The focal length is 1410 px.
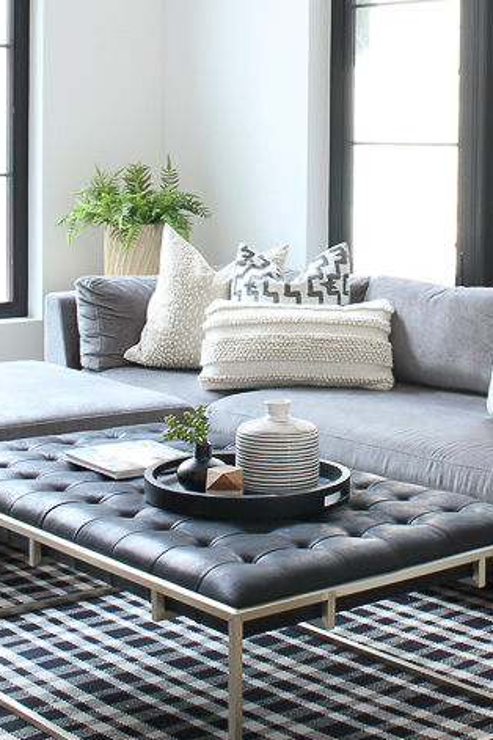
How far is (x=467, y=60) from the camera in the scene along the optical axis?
5.25 meters

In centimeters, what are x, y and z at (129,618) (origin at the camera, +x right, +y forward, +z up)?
(-30, 383, -64)

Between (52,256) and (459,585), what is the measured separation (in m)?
2.82

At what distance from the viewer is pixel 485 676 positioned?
3392 mm

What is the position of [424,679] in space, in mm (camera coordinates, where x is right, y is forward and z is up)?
(420, 3383, -720)

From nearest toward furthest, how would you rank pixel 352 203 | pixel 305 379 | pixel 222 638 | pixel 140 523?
pixel 140 523
pixel 222 638
pixel 305 379
pixel 352 203

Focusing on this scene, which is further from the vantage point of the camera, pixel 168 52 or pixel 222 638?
pixel 168 52

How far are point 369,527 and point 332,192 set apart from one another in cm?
313

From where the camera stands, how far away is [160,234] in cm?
621

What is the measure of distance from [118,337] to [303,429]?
2.27 metres

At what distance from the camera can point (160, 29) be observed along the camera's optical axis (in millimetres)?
6486

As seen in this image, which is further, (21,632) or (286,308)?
(286,308)

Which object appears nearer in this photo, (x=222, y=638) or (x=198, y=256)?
(x=222, y=638)

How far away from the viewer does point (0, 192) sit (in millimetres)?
6308

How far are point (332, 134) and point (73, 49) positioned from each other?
4.11ft

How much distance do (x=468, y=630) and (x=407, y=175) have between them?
2.39 meters

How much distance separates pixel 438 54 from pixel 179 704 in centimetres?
307

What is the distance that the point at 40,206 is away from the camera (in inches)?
245

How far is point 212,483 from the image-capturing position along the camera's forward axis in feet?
10.2

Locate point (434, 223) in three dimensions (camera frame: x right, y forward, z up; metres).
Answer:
(0.74, 5.53, 0.58)

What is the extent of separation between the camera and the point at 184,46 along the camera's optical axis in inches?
252

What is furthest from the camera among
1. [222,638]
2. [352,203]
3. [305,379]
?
[352,203]

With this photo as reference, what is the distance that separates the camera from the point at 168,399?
4.55m
